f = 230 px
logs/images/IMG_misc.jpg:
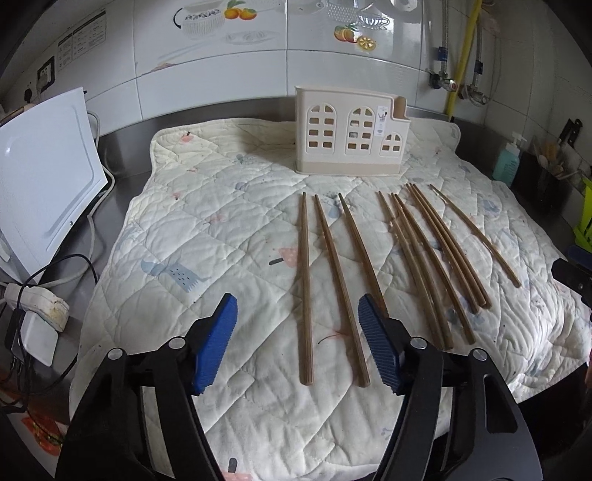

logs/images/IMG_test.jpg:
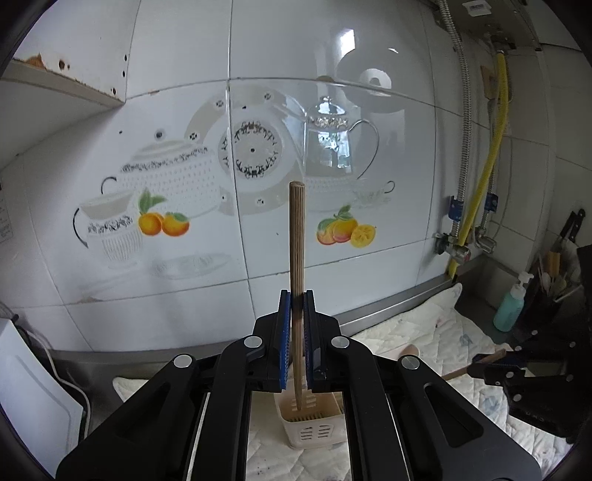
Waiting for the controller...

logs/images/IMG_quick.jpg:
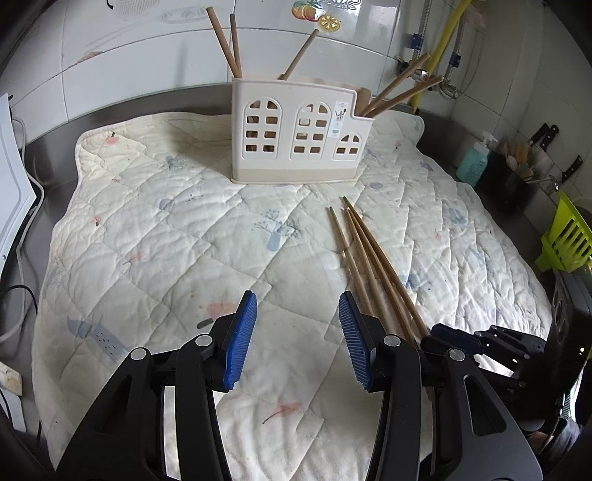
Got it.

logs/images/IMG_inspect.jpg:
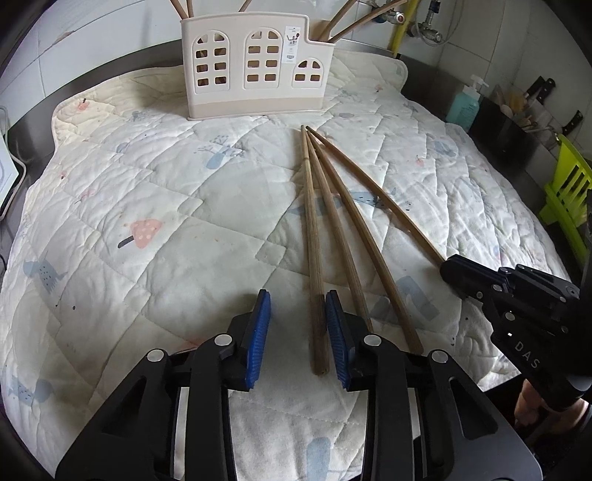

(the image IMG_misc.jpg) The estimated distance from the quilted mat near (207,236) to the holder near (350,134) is 254 millimeters.
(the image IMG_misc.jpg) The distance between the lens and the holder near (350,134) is 321 millimeters.
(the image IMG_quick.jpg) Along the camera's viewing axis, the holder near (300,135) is 265 millimeters out.
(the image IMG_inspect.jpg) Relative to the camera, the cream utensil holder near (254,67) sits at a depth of 212 millimeters.
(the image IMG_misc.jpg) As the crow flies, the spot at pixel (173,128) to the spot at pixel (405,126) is 441 millimeters.
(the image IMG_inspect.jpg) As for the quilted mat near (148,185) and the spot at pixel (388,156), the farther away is the spot at pixel (388,156).
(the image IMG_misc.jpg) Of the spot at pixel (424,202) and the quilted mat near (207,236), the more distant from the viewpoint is the spot at pixel (424,202).
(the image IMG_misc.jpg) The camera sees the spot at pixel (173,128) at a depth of 377 millimeters.
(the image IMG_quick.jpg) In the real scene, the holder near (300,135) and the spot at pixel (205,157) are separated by 167 millimeters, point to point.
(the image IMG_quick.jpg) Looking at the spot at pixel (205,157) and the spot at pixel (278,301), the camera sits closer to the spot at pixel (278,301).
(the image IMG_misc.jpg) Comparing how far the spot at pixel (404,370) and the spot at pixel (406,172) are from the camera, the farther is the spot at pixel (406,172).
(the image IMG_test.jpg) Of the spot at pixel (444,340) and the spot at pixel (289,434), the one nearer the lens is the spot at pixel (289,434).
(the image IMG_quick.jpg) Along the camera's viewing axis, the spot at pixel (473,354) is 139 millimeters out.
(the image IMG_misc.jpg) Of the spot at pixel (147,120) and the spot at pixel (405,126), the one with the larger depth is the spot at pixel (147,120).
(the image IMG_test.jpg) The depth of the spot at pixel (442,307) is 454 millimeters.
